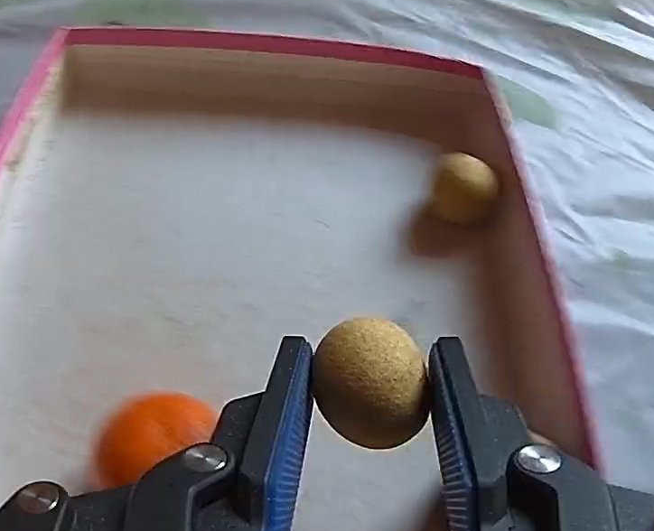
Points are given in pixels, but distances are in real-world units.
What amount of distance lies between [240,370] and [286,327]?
0.021 m

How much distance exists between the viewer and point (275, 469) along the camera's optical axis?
8.2cm

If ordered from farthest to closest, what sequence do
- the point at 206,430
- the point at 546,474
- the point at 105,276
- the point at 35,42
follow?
the point at 35,42 → the point at 105,276 → the point at 206,430 → the point at 546,474

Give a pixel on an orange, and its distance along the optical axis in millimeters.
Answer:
(153, 433), 122 millimeters

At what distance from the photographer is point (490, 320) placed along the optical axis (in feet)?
0.624

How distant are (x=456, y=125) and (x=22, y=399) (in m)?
0.202

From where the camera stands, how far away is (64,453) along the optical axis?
14.7 centimetres

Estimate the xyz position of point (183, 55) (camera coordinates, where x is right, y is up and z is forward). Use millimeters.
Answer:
(-60, 85, 212)

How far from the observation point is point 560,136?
0.825ft

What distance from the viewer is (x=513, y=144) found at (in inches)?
7.80

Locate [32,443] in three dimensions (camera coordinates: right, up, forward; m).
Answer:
(-0.090, -0.056, 0.146)

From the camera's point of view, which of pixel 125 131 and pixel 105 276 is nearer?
pixel 105 276

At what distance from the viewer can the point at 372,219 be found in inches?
8.15

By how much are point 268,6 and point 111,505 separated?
0.860 ft

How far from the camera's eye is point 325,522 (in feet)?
0.485

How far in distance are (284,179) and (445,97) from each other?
8.0 centimetres

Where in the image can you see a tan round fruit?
[371,393]

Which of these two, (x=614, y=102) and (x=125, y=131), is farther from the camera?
(x=614, y=102)

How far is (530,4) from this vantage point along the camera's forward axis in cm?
30.4
